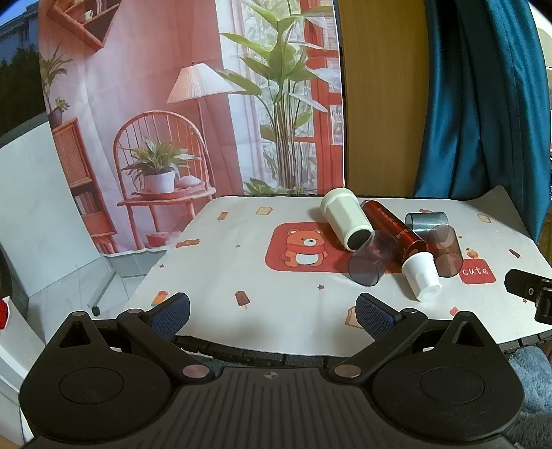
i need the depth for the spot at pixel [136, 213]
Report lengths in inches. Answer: Estimated at 40.5 in.
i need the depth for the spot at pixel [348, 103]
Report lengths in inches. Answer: Estimated at 30.1 in.
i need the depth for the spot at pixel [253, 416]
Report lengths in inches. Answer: Estimated at 1.8 in.
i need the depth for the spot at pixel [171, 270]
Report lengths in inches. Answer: Estimated at 20.7 in.
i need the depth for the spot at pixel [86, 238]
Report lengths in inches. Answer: Estimated at 53.6 in.
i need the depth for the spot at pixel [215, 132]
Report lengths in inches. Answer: Estimated at 33.4 in.
